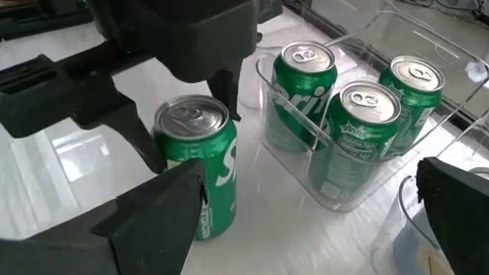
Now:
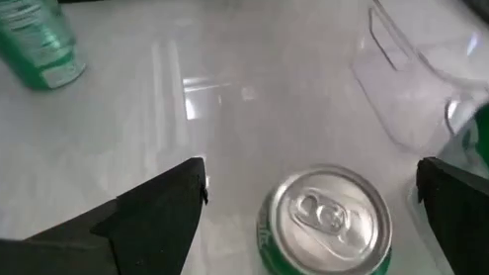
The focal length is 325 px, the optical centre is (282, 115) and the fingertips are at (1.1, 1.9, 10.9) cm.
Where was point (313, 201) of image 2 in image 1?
[183, 109]
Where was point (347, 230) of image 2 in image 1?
[200, 120]
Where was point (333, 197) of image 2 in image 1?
[195, 111]
